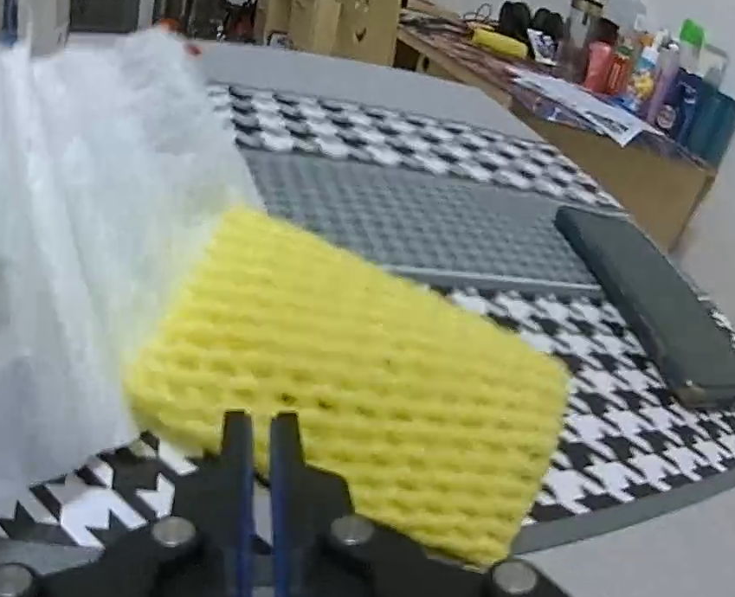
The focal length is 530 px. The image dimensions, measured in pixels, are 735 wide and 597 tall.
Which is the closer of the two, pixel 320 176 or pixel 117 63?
pixel 117 63

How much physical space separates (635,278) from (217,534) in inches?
10.55

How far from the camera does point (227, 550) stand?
76mm

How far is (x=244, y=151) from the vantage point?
28.9 centimetres

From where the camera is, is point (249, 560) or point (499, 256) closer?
point (249, 560)

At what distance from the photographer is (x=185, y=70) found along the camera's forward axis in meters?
0.142

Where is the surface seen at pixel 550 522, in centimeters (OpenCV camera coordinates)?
(5.9, 6.8, 14.8)

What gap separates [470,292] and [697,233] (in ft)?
3.210

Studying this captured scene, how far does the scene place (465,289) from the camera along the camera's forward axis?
23.7cm

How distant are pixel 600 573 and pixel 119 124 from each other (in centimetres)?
19.6

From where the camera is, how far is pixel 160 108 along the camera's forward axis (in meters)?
0.139

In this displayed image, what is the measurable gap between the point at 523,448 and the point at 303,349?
0.209 feet

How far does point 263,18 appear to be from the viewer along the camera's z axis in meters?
2.446

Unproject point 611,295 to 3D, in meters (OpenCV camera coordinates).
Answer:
(0.135, -0.001, 0.269)

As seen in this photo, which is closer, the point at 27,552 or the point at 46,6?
the point at 27,552

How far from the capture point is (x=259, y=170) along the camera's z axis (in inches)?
10.78

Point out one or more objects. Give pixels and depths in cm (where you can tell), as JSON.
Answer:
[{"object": "black phone", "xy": [657, 298], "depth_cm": 26.2}, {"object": "tissue", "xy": [16, 264], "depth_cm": 10.1}, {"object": "yellow foam net", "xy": [345, 376]}]

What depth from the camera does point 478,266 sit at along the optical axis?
0.257m
